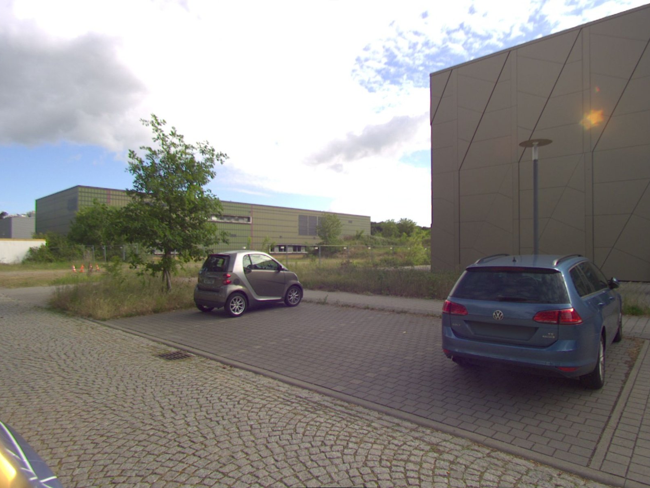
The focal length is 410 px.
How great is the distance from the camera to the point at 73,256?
140 ft

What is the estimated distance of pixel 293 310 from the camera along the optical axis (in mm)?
10758

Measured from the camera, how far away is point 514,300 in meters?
4.24

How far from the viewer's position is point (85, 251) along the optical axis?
149 feet

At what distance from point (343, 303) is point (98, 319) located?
6197 mm

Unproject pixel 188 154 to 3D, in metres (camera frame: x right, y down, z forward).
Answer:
(-4.38, -2.78, 13.17)

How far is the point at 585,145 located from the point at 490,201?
417cm

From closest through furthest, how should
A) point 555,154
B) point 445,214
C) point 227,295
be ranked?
point 227,295, point 555,154, point 445,214

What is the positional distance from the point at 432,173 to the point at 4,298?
61.0 feet

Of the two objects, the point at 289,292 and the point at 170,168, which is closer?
the point at 289,292

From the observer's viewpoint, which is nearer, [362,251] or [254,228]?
[362,251]

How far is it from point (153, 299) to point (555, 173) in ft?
51.2

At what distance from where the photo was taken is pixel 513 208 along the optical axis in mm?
17441

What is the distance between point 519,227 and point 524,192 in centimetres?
147

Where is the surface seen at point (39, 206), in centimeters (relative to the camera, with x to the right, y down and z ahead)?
(-4852, -618, 7041)

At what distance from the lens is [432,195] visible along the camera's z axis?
66.0ft

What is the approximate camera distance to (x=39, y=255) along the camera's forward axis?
1626 inches

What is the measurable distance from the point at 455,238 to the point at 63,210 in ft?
202

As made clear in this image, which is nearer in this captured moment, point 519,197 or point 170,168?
point 170,168

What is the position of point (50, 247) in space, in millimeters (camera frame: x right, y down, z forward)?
(-28508, 297, 43048)

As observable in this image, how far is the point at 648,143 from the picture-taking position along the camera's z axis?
46.8 feet

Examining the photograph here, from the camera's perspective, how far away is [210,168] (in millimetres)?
13273

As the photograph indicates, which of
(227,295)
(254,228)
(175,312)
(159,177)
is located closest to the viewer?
(227,295)
